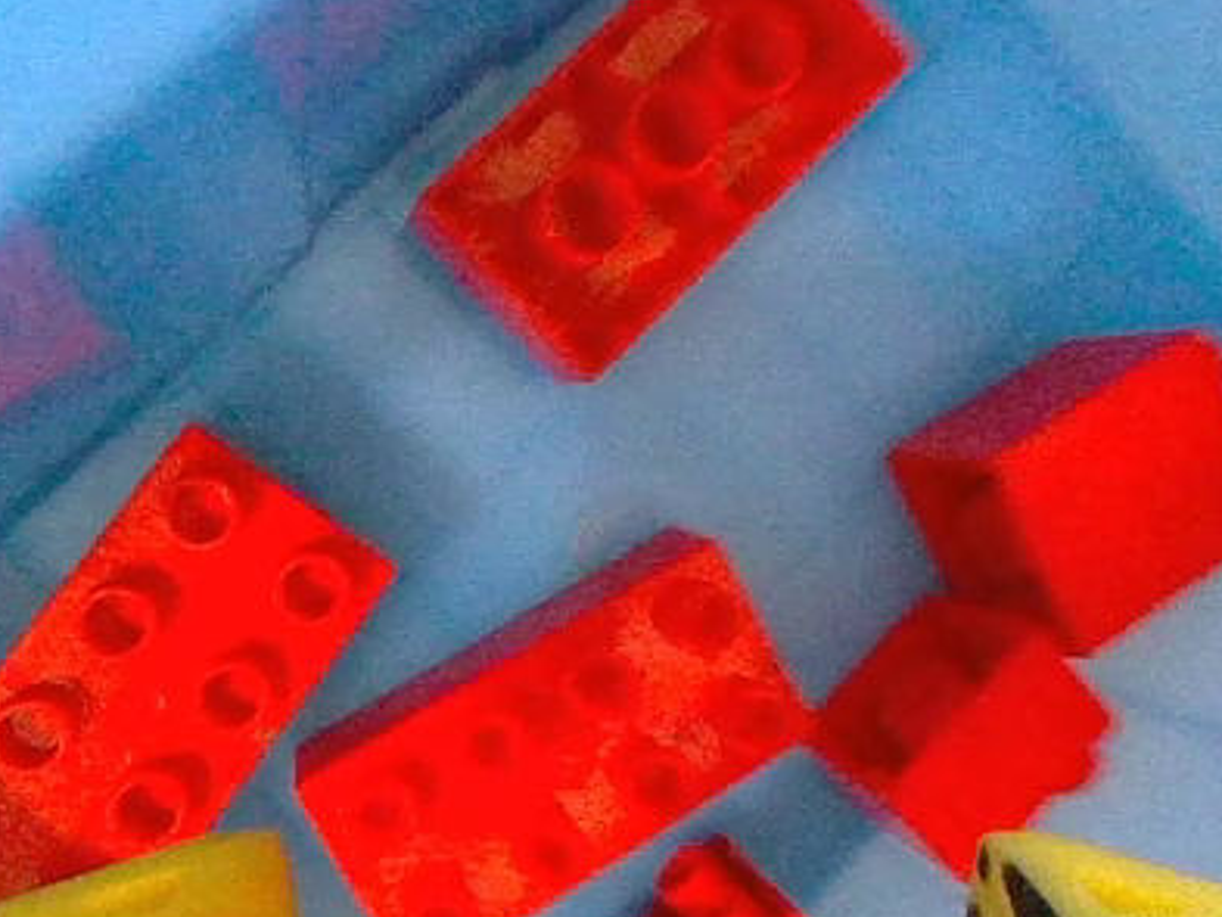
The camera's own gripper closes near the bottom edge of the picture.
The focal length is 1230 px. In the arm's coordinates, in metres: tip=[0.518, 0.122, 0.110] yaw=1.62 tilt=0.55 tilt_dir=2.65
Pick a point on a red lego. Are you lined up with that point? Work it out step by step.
Red lego: pixel (598, 203)
Going straight down, the gripper lands at: (474, 717)
Gap right in the picture: about 0.016 m
Gap up in the picture: about 0.066 m
Picture right, in the arm's axes = (cos(yaw), sin(yaw)) = (cos(1.62), sin(1.62)) = (-0.049, 0.999)
Picture up, in the arm's axes = (-sin(yaw), cos(yaw)) = (-0.999, -0.049)
Move = gap right * picture right + gap up * picture up = 0.016 * (-0.049, 0.999) + 0.066 * (-0.999, -0.049) = (-0.067, 0.013) m
New position = tip + move = (0.518, 0.122) + (-0.067, 0.013) = (0.451, 0.135) m
Distance to move = sqrt((-0.067)^2 + 0.013^2) = 0.068 m
Lined up (within 0.02 m)? 0.068 >= 0.02, so no
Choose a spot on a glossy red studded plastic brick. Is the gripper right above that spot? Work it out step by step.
Glossy red studded plastic brick: pixel (216, 598)
Going straight down, the gripper lands at: (474, 717)
Gap right in the picture: about -0.031 m
Gap up in the picture: about 0.017 m
Picture right, in the arm's axes = (cos(yaw), sin(yaw)) = (cos(1.62), sin(1.62)) = (-0.049, 0.999)
Picture up, in the arm's axes = (-sin(yaw), cos(yaw)) = (-0.999, -0.049)
Move = gap right * picture right + gap up * picture up = -0.031 * (-0.049, 0.999) + 0.017 * (-0.999, -0.049) = (-0.015, -0.032) m
New position = tip + move = (0.518, 0.122) + (-0.015, -0.032) = (0.503, 0.090) m
Distance to move = sqrt((-0.015)^2 + (-0.032)^2) = 0.035 m
Lined up (within 0.02 m)? 0.035 >= 0.02, so no
